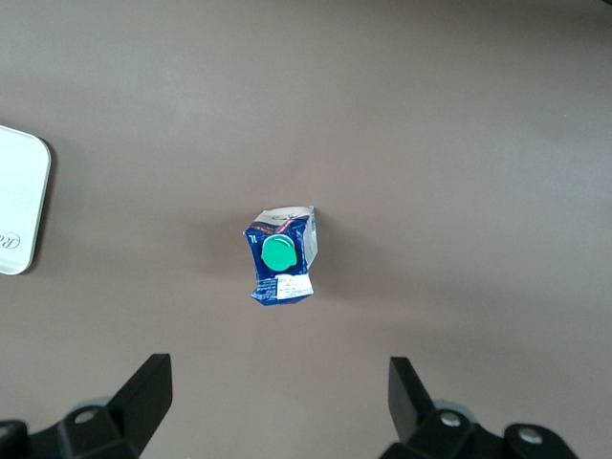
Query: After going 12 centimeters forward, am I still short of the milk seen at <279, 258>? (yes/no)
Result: Yes.
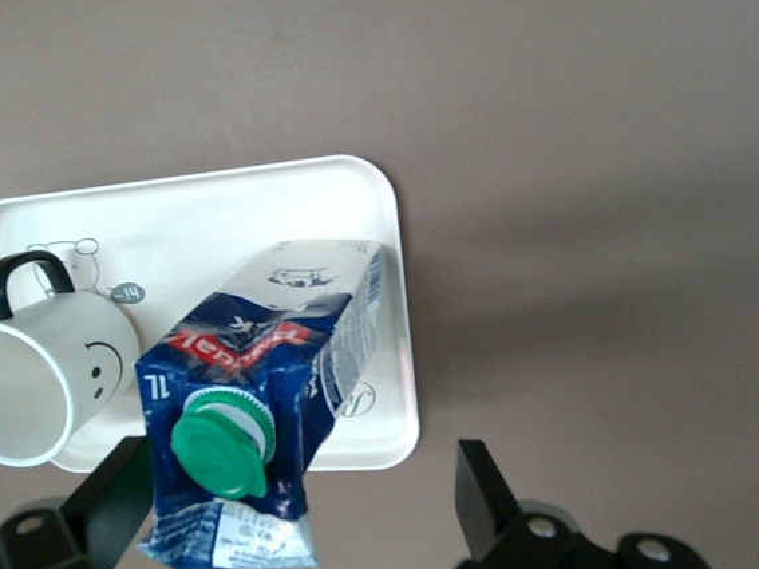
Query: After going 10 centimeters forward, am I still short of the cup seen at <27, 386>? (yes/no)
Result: Yes.
